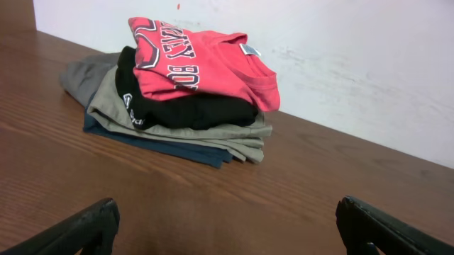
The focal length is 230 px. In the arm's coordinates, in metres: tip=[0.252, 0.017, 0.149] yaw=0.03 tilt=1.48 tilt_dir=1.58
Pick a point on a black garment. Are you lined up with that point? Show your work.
Black garment: pixel (202, 110)
Spot straight below the gripper: below the picture
Gap right in the picture: about -0.013 m
Gap up in the picture: about 0.239 m
Picture right, in the arm's axes = (cos(yaw), sin(yaw)) = (cos(0.03), sin(0.03)) = (1.000, 0.030)
Picture up, in the arm's axes = (-sin(yaw), cos(yaw)) = (-0.030, 1.000)
Move = gap right * picture right + gap up * picture up = -0.013 * (1.000, 0.030) + 0.239 * (-0.030, 1.000) = (-0.020, 0.239) m
Target = tip + move = (0.252, 0.017) + (-0.020, 0.239) = (0.232, 0.256) m
Distance to move = sqrt((-0.020)^2 + 0.239^2) = 0.240 m
Lined up (within 0.02 m)? 0.240 >= 0.02, so no
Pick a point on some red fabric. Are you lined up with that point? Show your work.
Red fabric: pixel (189, 63)
Spot straight below the gripper: below the picture
Gap right in the picture: about -0.051 m
Gap up in the picture: about 0.279 m
Picture right, in the arm's axes = (cos(yaw), sin(yaw)) = (cos(0.03), sin(0.03)) = (1.000, 0.030)
Picture up, in the arm's axes = (-sin(yaw), cos(yaw)) = (-0.030, 1.000)
Move = gap right * picture right + gap up * picture up = -0.051 * (1.000, 0.030) + 0.279 * (-0.030, 1.000) = (-0.059, 0.277) m
Target = tip + move = (0.252, 0.017) + (-0.059, 0.277) = (0.193, 0.294) m
Distance to move = sqrt((-0.059)^2 + 0.277^2) = 0.283 m
Lined up (within 0.02 m)? 0.283 >= 0.02, so no
